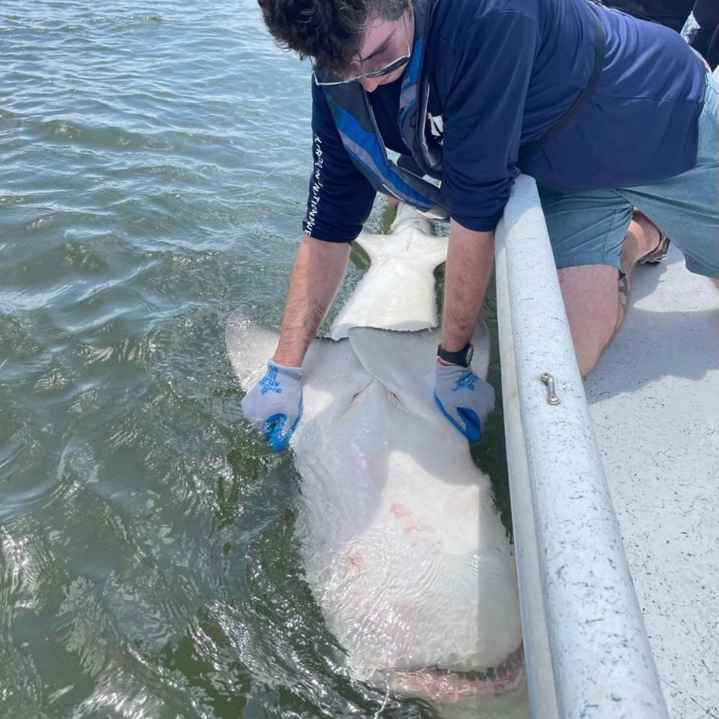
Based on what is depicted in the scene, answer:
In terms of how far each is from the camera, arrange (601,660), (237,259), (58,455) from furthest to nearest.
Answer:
(237,259), (58,455), (601,660)

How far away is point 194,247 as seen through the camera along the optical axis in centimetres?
479

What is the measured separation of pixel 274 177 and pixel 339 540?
4.56 metres

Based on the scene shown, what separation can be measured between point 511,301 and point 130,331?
8.73 ft

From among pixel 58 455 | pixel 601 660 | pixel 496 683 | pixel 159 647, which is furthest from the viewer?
pixel 58 455

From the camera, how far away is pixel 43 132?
242 inches

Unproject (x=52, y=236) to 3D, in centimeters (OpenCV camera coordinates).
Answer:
(-214, -86, 461)

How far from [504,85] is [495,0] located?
0.27 meters

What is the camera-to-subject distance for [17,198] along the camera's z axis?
5027mm

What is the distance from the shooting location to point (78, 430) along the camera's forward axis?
10.5 feet

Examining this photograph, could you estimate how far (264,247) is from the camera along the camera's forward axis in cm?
496

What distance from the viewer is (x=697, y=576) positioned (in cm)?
207

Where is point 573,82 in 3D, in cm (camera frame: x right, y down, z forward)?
(83, -108, 257)

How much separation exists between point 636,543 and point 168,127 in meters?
6.18

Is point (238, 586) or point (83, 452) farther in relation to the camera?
point (83, 452)

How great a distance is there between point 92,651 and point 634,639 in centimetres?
197

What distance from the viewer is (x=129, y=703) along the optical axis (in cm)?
219

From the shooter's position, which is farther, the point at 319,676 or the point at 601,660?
the point at 319,676

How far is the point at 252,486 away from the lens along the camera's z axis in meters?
3.03

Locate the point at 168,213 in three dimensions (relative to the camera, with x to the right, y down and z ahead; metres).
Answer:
(-1.50, -1.14, 5.16)

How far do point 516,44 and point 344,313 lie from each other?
1.95 meters

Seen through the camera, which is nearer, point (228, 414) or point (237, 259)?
point (228, 414)

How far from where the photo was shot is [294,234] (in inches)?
207
